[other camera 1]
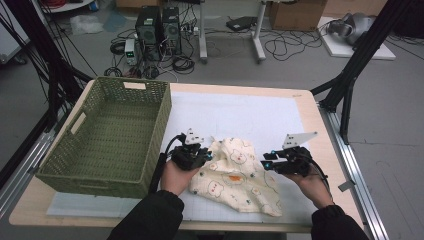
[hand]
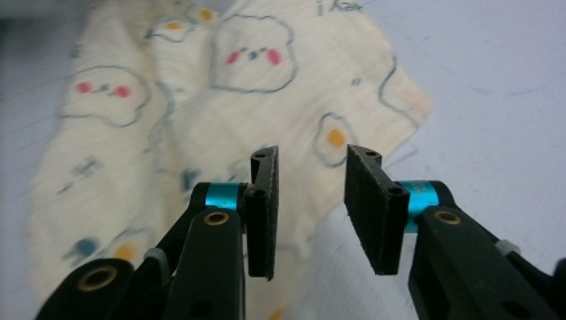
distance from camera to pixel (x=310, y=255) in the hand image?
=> 14.6 centimetres
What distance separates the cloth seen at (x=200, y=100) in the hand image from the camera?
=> 20.2 centimetres
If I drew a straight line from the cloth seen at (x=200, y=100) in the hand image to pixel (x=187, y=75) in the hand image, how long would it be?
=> 3.3 centimetres
